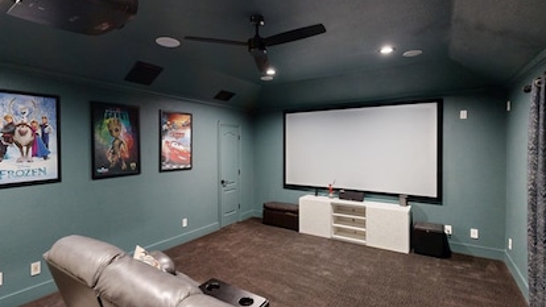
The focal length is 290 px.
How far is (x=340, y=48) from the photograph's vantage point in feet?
10.6

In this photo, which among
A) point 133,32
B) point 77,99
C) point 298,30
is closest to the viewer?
point 298,30

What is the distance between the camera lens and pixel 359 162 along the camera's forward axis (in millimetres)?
4903

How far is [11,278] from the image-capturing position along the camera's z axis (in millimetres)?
2559

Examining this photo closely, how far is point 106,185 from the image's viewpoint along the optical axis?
3.38 metres

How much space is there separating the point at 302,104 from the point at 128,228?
3.53m

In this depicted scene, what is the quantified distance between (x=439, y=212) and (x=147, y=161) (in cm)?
426

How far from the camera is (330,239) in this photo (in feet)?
15.3

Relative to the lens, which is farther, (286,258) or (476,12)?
(286,258)

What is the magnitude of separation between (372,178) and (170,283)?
13.8 ft

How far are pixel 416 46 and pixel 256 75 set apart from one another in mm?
2150

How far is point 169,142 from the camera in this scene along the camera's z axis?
4169 millimetres

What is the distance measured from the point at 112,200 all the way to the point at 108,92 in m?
1.35

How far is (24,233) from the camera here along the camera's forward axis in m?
2.65

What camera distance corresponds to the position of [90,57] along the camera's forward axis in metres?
2.80

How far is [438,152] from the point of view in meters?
4.33

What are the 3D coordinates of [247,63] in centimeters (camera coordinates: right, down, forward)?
(-36, -119, 372)

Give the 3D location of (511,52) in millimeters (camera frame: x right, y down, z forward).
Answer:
(2197, -952, 2794)

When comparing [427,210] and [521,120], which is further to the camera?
[427,210]

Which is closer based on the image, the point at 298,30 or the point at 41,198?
the point at 298,30

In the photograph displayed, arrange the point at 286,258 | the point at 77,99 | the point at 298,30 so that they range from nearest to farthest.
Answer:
the point at 298,30, the point at 77,99, the point at 286,258

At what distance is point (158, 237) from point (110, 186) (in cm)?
106

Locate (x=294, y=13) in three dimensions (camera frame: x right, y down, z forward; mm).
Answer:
(168, -1148, 2318)
